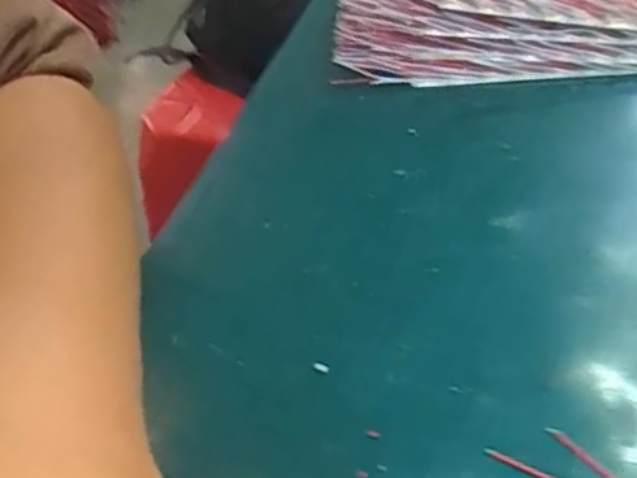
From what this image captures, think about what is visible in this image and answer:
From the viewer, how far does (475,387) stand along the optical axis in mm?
245

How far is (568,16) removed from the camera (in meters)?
0.381

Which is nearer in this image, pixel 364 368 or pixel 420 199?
pixel 364 368

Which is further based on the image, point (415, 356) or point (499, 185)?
point (499, 185)

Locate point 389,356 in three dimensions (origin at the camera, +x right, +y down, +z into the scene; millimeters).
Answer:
(25, 41, 261)

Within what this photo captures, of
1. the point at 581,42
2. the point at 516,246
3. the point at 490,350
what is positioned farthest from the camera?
the point at 581,42

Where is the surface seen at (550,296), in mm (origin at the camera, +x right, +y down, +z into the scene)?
(85, 21, 271)

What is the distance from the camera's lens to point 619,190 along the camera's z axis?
0.313 m

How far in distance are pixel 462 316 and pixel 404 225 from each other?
58mm

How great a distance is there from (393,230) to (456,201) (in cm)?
3.2

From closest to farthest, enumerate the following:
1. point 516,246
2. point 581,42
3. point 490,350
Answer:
point 490,350 < point 516,246 < point 581,42

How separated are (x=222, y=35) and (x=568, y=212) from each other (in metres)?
0.694

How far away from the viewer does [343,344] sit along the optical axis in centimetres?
27.0

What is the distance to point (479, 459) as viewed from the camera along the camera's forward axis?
0.224 meters

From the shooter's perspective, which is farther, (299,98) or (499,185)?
(299,98)

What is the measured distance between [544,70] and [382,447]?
0.246 metres

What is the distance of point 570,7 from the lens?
38.4cm

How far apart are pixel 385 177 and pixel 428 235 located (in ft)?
0.155

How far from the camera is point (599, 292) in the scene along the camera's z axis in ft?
0.887

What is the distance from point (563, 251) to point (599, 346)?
0.052 metres

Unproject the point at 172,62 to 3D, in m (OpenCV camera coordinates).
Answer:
(-0.180, -0.218, 0.949)

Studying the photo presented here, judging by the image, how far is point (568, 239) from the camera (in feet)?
0.969

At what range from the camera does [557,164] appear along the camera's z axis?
335 mm
